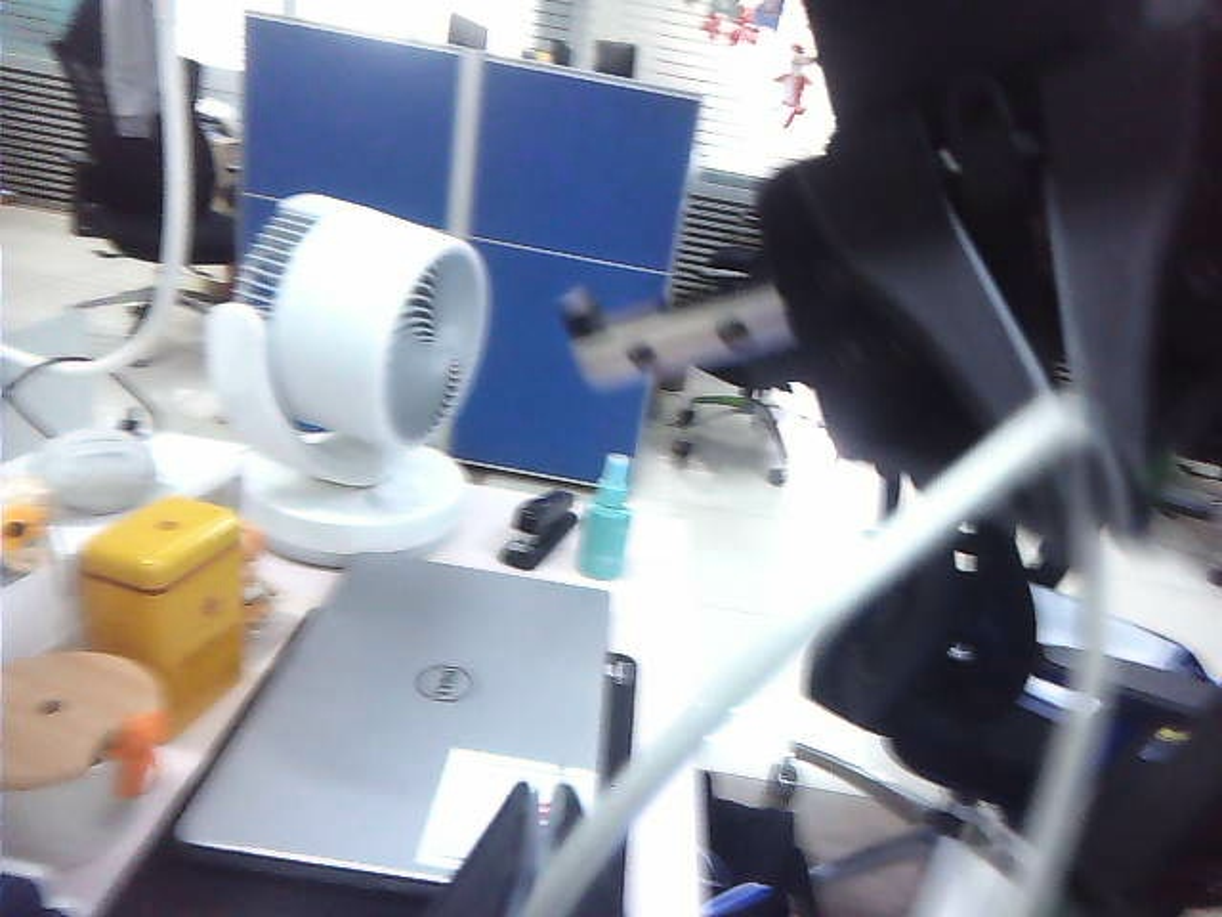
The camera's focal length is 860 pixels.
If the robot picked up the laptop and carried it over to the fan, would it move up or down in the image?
up
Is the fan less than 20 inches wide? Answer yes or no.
Yes
